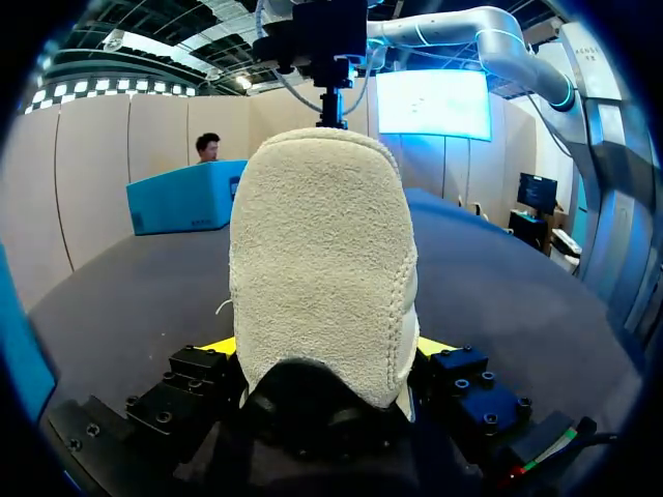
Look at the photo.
Let me know the depth of point (380, 100). Answer in cm. 168.8 centimetres
Let me know the depth of point (477, 122). Answer in cm. 123.5 centimetres
Let me know the depth of point (146, 302). Answer in cm. 17.3 centimetres
Let me know the depth of point (419, 282). Answer in cm. 21.7 centimetres
